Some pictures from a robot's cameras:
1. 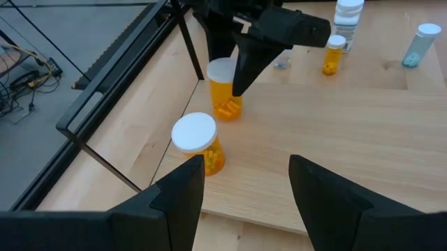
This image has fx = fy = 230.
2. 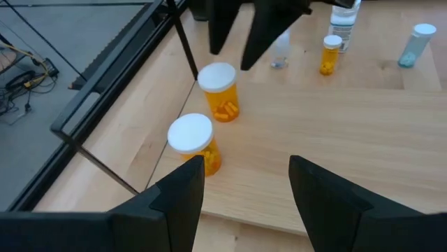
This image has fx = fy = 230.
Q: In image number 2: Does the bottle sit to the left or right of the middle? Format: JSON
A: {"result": "right"}
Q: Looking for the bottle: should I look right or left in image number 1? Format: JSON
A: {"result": "right"}
